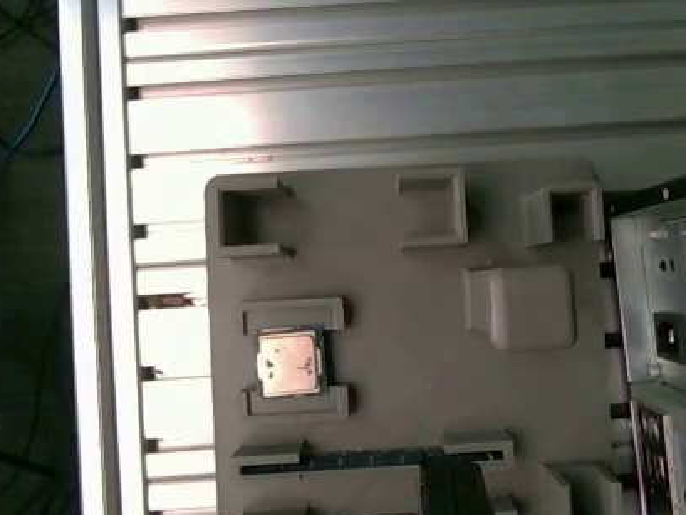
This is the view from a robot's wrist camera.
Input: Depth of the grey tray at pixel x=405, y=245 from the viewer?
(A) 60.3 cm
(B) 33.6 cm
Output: (B) 33.6 cm
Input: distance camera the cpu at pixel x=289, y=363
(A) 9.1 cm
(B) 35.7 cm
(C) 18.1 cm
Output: (B) 35.7 cm
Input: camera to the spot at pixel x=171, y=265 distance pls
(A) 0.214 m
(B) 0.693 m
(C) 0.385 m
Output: (C) 0.385 m
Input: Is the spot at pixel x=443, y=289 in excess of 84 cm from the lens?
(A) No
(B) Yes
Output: (A) No
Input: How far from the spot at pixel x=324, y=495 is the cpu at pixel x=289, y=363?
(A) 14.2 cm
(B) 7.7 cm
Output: (B) 7.7 cm
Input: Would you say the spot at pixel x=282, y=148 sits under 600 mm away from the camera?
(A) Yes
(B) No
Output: (A) Yes
